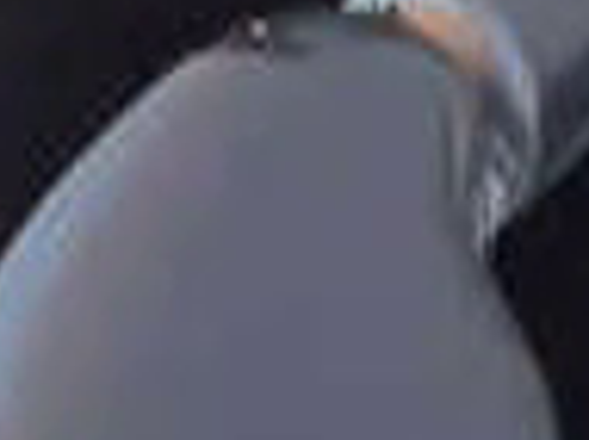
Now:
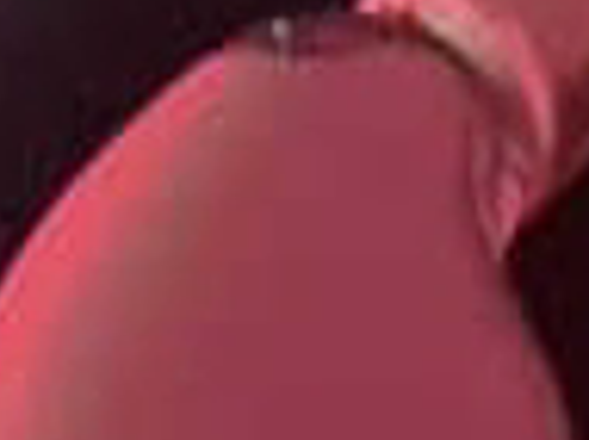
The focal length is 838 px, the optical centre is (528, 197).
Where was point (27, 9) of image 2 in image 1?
out of view
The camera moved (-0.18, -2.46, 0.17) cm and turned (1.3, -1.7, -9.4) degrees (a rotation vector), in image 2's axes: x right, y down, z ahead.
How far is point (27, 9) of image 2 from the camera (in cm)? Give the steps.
Same point in image 1: out of view, so can't triangulate
Depth by eye ≈ 102.4 cm
